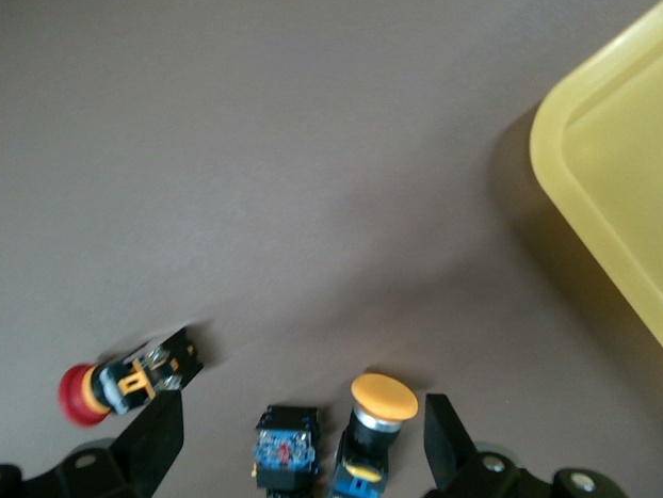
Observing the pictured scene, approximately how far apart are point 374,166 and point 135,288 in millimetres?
167

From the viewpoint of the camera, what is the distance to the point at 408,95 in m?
0.227

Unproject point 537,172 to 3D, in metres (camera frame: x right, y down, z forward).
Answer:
(0.098, -0.037, 0.195)

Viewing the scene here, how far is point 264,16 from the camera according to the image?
0.230 metres

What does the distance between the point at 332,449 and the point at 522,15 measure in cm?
27.4

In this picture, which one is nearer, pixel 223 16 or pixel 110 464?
pixel 110 464

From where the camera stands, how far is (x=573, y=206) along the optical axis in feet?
0.640

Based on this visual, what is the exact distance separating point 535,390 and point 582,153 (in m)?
0.138

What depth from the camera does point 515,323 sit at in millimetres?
237

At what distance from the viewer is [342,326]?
25.0 centimetres

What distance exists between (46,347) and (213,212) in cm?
15.0

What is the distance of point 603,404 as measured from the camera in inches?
9.35

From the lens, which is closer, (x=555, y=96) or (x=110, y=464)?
(x=110, y=464)

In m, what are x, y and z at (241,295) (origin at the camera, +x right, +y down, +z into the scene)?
(-0.055, 0.029, 0.254)

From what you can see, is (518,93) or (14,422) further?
(14,422)

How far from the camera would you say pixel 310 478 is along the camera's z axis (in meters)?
0.241

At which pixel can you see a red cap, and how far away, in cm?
(77, 396), 23.9 cm

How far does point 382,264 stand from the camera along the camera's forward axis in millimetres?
242
